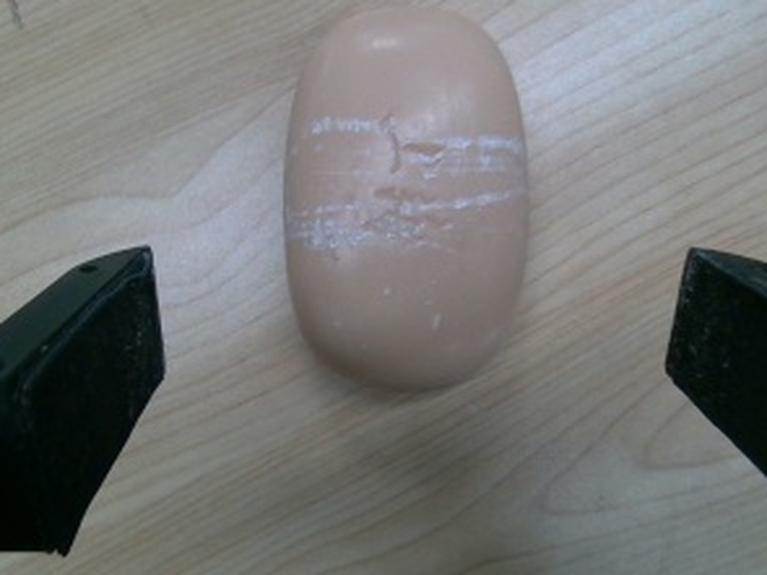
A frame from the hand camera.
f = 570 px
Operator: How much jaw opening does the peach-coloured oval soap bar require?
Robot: About 5.6 centimeters across.
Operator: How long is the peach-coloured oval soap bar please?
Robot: It comes to about 9.1 centimeters.
